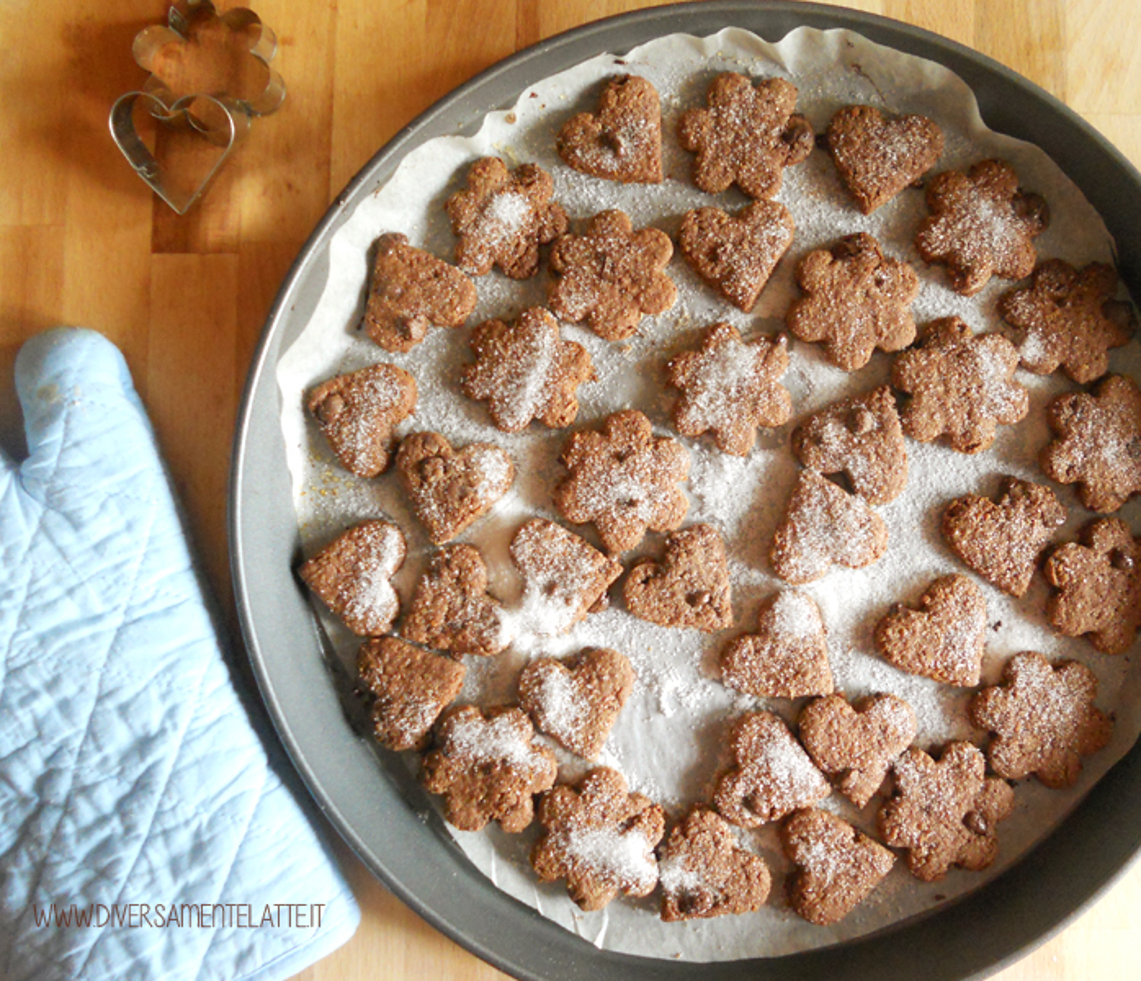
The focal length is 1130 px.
If I'm looking through this camera, how far away is the heart-shaped cookie at (x=1004, y=532)? Measure in inches. Round it. Number only. 15
How far back from the lens is the brown cookie at (x=623, y=481)? Measure in inches. Round it. Number only. 15
Are the camera and the surface at (x=921, y=383) separated by more than 8 inches? yes
So how far away from us is the surface at (x=911, y=219) in this picture? Measure in inches. Round it. Number only. 15
